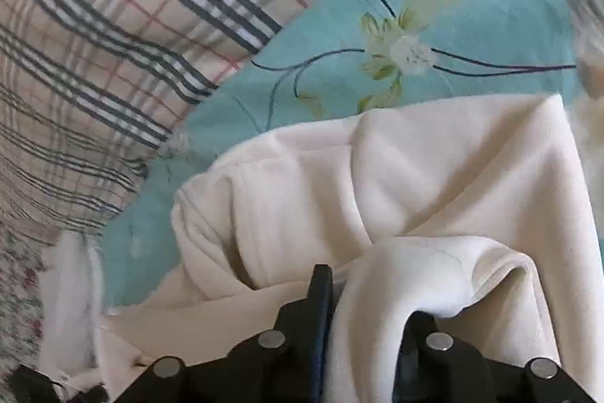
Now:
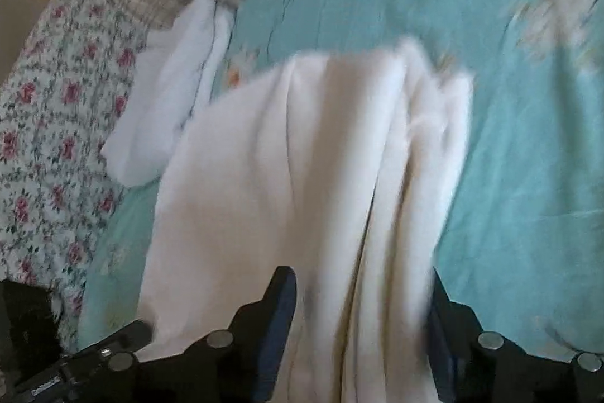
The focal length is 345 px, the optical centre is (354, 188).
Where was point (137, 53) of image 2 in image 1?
[37, 272]
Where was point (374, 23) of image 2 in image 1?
hidden
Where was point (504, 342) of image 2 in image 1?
on the gripper
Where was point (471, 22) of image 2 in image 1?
hidden
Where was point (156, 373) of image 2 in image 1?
on the gripper
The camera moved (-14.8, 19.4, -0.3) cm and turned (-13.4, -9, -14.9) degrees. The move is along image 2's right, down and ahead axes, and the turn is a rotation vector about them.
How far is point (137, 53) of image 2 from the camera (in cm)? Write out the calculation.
Same point in image 1: (37, 272)
Lens distortion: too large to triangulate
Estimated depth ≈ 67.0 cm
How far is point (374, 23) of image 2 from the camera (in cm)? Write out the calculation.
Same point in image 1: hidden, so can't triangulate
Estimated depth ≈ 29.3 cm
